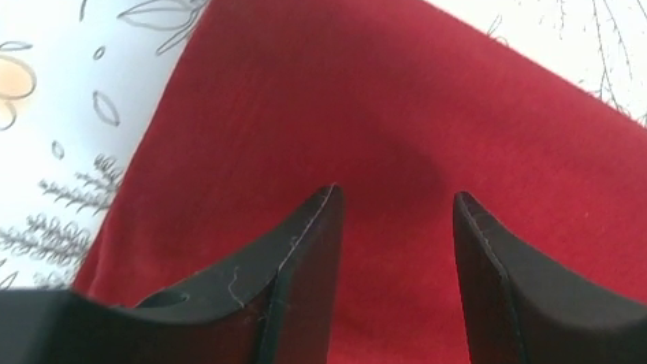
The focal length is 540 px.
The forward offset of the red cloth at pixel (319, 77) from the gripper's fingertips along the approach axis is 2.6 centimeters.
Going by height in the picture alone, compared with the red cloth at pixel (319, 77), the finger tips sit lower.
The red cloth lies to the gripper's left.
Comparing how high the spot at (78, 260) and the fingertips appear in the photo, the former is lower.
